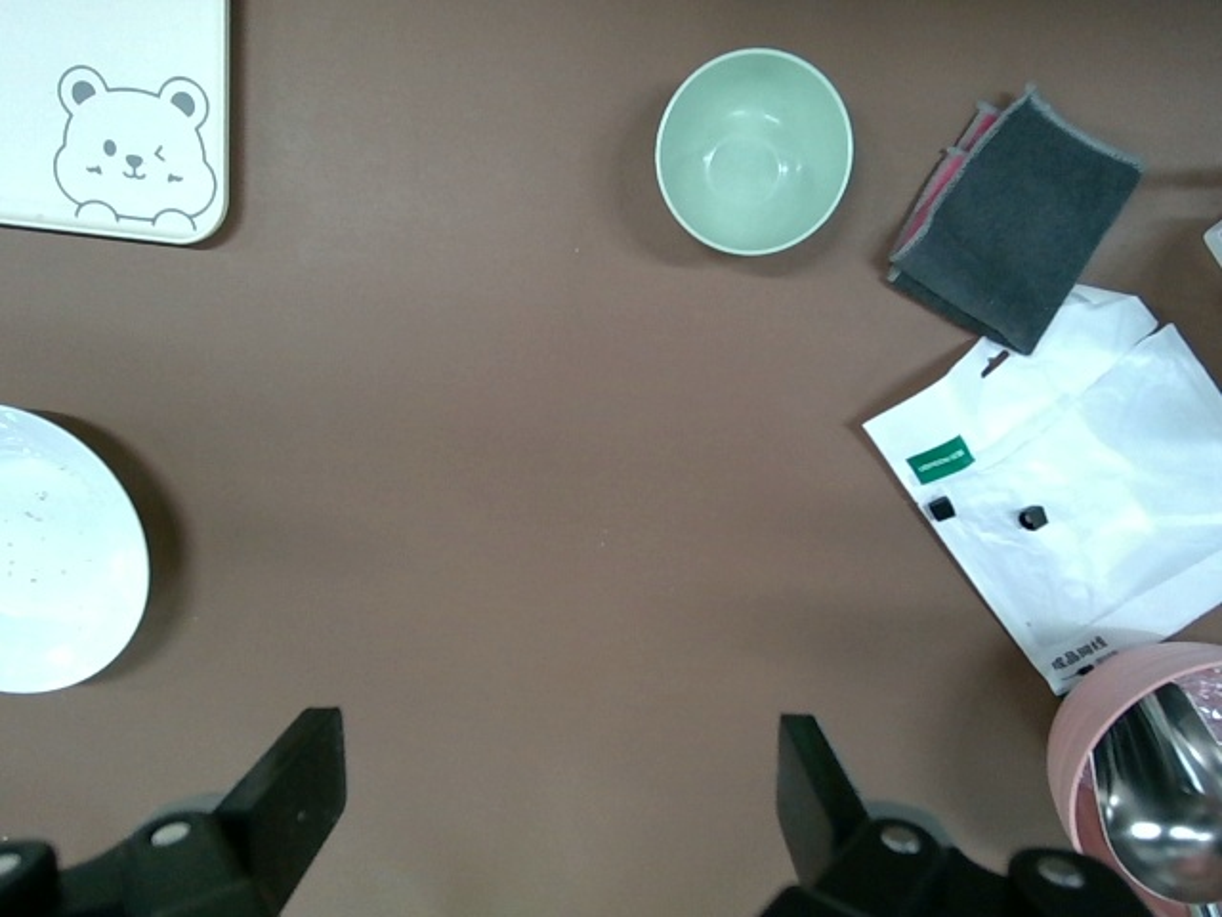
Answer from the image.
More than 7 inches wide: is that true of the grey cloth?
no
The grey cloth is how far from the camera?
19.3 inches
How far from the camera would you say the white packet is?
21.1 inches
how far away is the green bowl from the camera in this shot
19.4 inches
